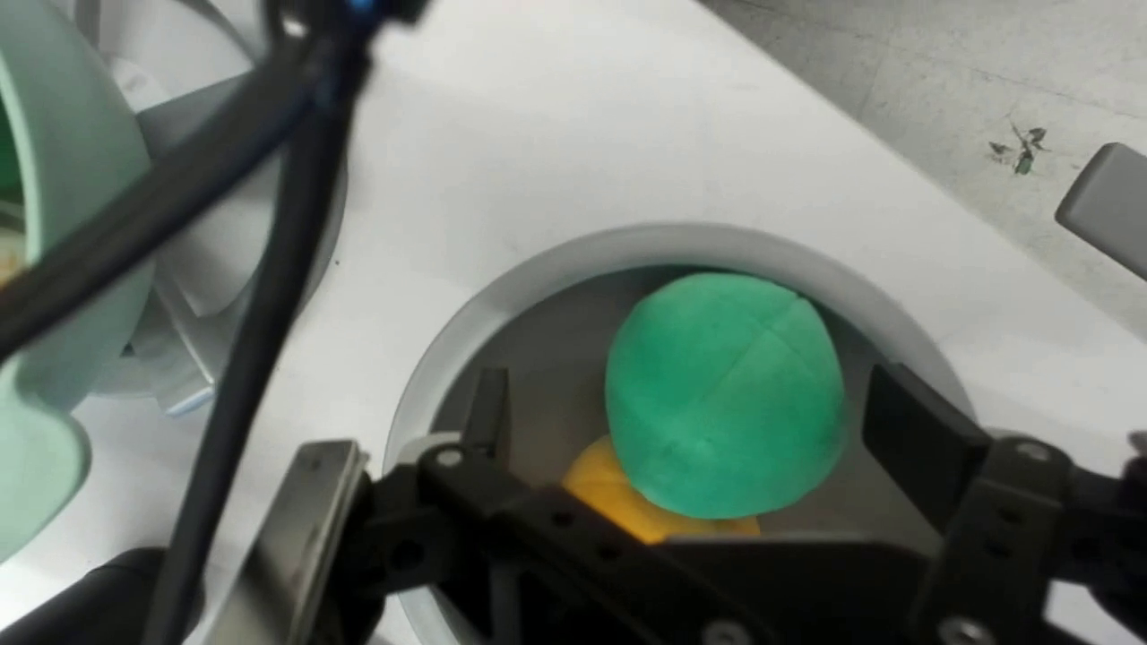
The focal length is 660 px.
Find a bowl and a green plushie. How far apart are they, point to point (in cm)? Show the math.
Bowl: pixel (81, 153), depth ~ 11.8 cm
Green plushie: pixel (722, 370), depth ~ 14.4 cm
Offset across the image ~ 12.8 cm
Depth offset = 14.4 - 11.8 = 2.6 cm
Total distance = sqrt(offset across the image**2 + depth offset**2) = sqrt(12.8**2 + 2.6**2) = 13.1 cm
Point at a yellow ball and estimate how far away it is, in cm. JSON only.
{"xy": [595, 480], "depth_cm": 17.3}
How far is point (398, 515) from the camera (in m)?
0.111
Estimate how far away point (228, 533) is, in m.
0.201
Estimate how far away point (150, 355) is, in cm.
16.8
